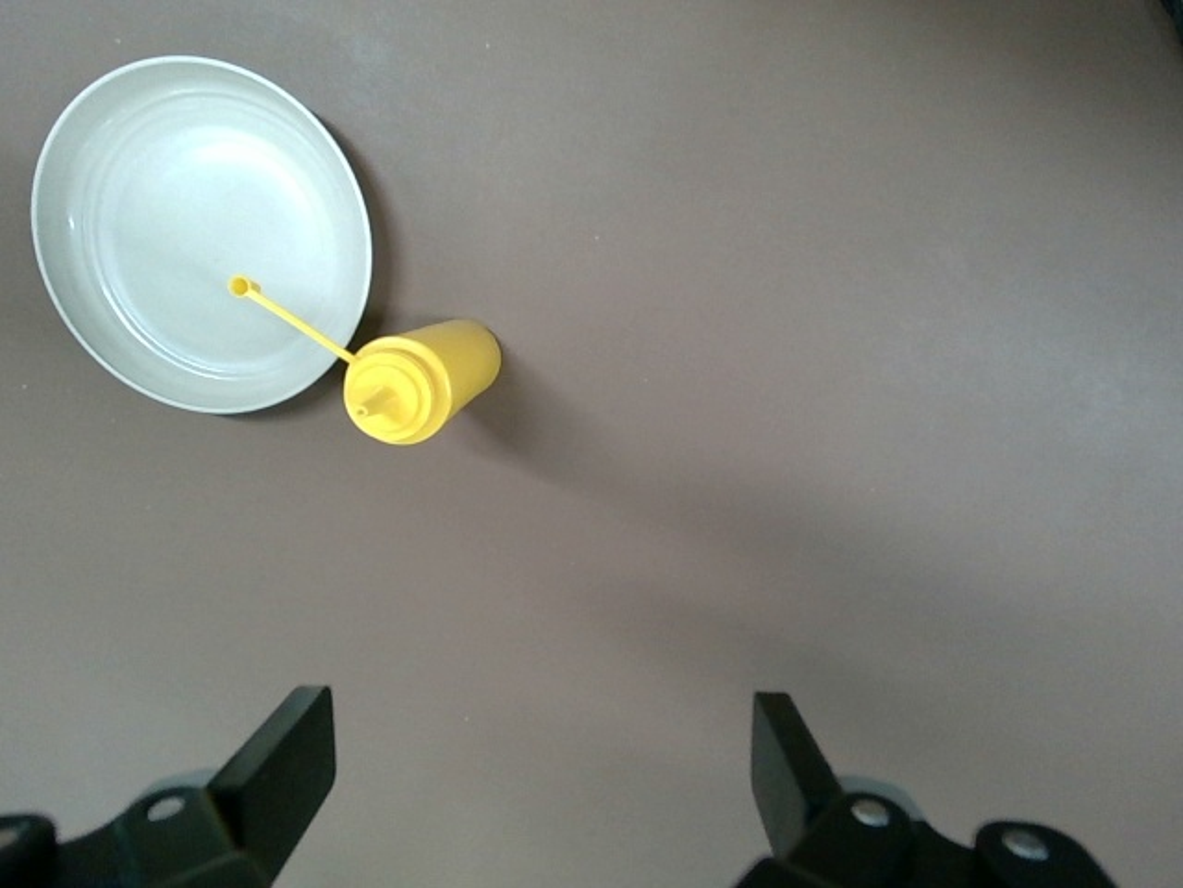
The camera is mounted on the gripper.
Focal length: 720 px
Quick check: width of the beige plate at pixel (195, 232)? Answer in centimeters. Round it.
I'd estimate 20 cm.
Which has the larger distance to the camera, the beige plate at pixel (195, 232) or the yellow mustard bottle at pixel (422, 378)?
My answer is the beige plate.
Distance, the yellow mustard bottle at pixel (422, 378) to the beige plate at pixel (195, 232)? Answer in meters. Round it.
About 0.23 m.
